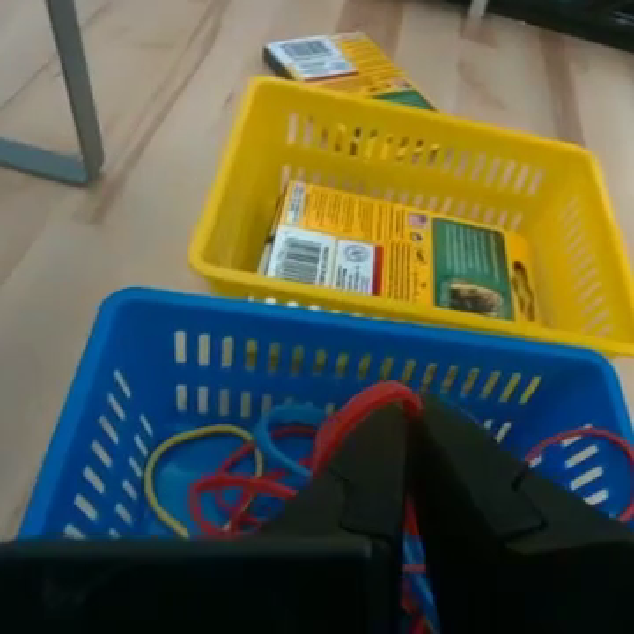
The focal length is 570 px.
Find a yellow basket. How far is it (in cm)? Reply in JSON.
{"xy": [499, 176], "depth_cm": 26.0}
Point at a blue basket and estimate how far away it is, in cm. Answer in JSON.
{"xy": [198, 360], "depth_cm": 17.4}
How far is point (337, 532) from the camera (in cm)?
5.9
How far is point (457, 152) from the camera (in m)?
0.25
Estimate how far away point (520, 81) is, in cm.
40.2
